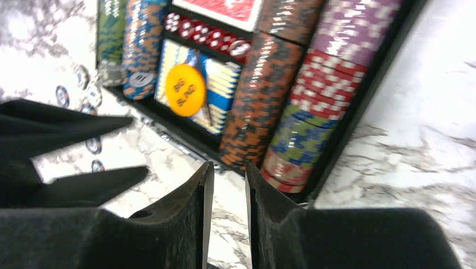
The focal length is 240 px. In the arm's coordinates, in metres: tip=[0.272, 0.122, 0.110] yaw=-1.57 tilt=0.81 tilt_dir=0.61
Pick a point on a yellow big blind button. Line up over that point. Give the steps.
Yellow big blind button: at (186, 89)
Going straight down, the gripper lands at: (269, 145)
Offset right in the picture ≈ -0.085 m
Offset up in the picture ≈ 0.042 m
Picture right, in the arm's axes = (cos(yaw), sin(yaw)) = (cos(-1.57), sin(-1.57)) = (0.001, -1.000)
Picture up, in the arm's axes = (-sin(yaw), cos(yaw)) = (1.000, 0.001)
Move = offset right × picture right + offset up × picture up = -0.085 × (0.001, -1.000) + 0.042 × (1.000, 0.001) = (0.042, 0.085) m
Goal = tip + move = (0.272, 0.122) + (0.042, 0.085) = (0.314, 0.207) m
Length of the move = √(0.042² + 0.085²) = 0.095 m
Lined up already (within 0.02 m)? 0.095 ≥ 0.02, so no
